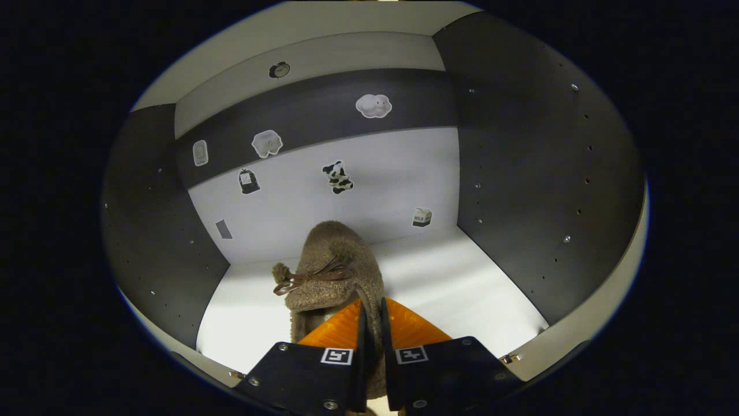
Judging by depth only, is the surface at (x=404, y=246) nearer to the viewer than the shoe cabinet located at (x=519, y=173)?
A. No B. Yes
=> A
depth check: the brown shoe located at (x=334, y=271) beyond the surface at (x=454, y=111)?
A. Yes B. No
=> B
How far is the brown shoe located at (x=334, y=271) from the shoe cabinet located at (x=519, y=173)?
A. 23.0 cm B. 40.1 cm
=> A
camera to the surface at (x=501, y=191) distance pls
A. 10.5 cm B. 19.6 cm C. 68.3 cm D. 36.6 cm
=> B
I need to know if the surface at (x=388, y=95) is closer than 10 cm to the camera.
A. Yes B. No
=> B
